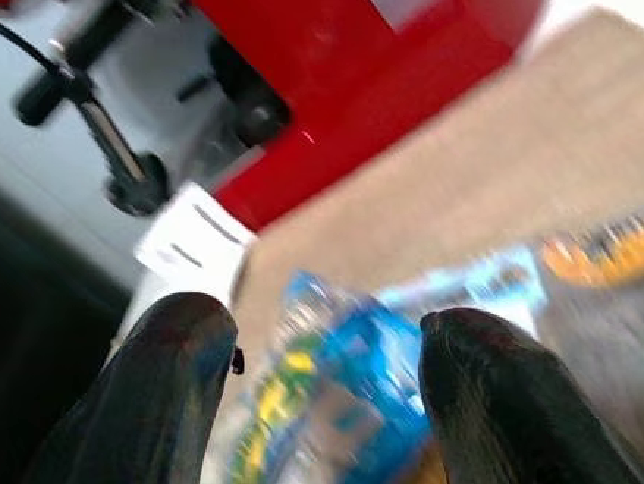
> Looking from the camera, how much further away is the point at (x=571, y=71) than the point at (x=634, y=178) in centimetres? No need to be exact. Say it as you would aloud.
Eight centimetres.
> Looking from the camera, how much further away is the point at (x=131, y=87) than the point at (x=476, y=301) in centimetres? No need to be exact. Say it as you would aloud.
Forty-one centimetres.
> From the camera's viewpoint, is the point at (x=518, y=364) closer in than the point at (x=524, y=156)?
Yes.
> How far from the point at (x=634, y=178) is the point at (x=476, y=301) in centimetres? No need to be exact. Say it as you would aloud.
Seven centimetres.
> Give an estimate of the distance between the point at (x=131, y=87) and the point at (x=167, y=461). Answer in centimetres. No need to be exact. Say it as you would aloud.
Fifty-eight centimetres.
